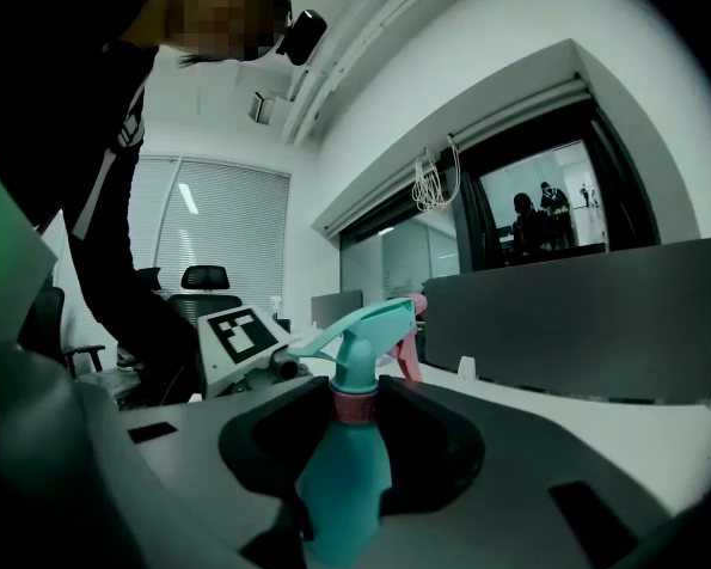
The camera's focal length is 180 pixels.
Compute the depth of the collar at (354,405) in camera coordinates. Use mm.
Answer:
About 88 millimeters.
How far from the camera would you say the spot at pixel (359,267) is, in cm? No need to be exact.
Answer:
About 186 centimeters.
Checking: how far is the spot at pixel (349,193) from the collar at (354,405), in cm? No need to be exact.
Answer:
About 136 centimeters.
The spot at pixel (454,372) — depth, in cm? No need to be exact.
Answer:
About 40 centimeters.
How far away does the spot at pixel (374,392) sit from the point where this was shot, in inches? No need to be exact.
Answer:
About 4 inches.
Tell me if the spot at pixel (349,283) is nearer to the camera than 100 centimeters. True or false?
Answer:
False.
